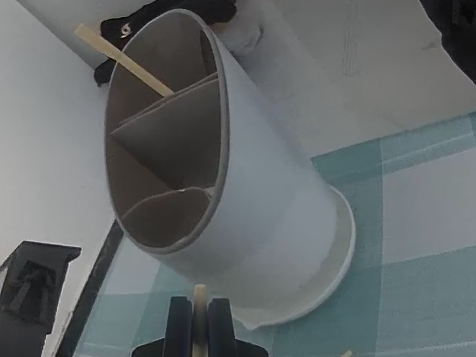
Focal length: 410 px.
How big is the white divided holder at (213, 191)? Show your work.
True size ≈ 19.4 cm
Edges: (117, 67), (310, 310)
Apparent size = sqrt((310 - 117)^2 + (310 - 67)^2) = 310 px
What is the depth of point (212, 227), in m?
0.19
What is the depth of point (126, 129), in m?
0.25
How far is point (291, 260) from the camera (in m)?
0.22
